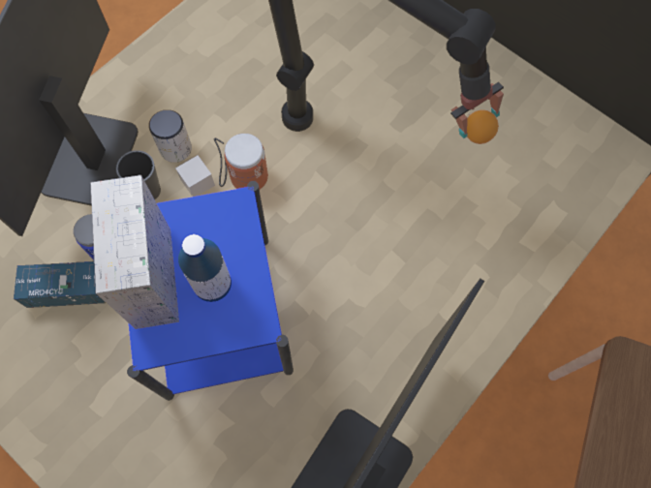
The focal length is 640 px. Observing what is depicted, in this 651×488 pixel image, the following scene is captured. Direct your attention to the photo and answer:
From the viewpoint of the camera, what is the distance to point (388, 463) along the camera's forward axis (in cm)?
123.7

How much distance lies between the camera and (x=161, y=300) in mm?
946

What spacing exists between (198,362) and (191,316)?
264mm

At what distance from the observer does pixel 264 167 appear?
1.397 meters

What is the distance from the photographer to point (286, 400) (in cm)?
128.7

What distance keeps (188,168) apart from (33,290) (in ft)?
1.309

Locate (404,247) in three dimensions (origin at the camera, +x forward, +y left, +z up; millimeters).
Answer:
(1409, -173, -7)

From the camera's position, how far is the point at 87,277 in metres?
1.305

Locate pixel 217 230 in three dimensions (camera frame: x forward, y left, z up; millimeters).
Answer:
(1125, 188, 23)

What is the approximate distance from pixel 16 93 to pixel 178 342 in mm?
525

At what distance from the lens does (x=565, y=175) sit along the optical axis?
1479 mm

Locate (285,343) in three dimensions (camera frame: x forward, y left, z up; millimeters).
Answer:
(1055, 66, -162)

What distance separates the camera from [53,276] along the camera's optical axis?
1304 millimetres

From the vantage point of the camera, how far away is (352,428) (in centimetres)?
125.9

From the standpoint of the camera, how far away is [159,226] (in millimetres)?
1019

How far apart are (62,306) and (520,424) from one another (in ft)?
4.501

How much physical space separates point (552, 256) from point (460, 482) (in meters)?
0.853

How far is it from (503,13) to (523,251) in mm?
579
